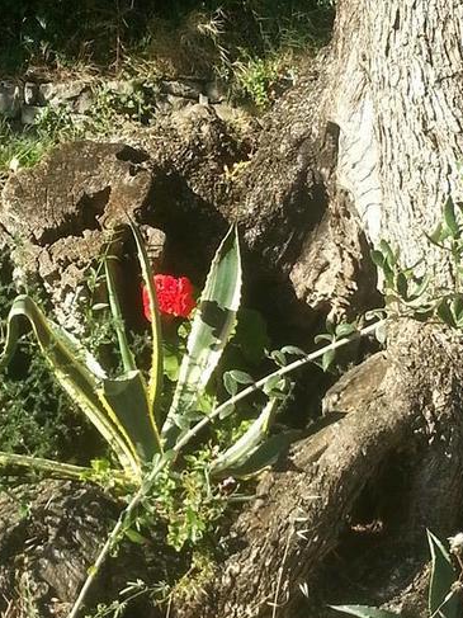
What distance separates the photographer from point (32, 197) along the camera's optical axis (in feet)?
13.7

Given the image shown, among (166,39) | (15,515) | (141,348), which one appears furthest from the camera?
(166,39)

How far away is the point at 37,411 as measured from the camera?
12.2 ft

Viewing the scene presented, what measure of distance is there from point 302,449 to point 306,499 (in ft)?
0.64

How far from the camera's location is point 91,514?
11.3 ft

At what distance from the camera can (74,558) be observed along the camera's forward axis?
334 centimetres

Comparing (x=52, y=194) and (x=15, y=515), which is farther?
(x=52, y=194)

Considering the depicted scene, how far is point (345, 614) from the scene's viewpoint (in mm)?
3542

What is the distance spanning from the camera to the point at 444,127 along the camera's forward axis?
12.7 ft

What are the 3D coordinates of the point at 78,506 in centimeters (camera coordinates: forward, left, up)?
(344, 46, -59)

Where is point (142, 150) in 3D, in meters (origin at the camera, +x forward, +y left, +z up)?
(4.43, 0.34, 0.60)

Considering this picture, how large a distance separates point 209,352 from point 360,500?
27.0 inches

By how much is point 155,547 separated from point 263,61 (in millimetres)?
3632

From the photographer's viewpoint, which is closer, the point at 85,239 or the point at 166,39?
the point at 85,239

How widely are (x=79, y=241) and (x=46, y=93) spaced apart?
2.88 meters

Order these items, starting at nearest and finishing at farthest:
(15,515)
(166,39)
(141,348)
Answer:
(15,515)
(141,348)
(166,39)

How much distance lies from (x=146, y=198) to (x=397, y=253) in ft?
3.08

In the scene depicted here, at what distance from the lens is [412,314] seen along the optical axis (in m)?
3.46

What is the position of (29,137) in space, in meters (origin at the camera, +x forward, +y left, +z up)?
(6.52, 1.13, 0.96)

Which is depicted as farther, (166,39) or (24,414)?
(166,39)

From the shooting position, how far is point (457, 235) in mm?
3177

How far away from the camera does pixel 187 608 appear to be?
338 cm

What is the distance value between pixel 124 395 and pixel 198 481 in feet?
1.14
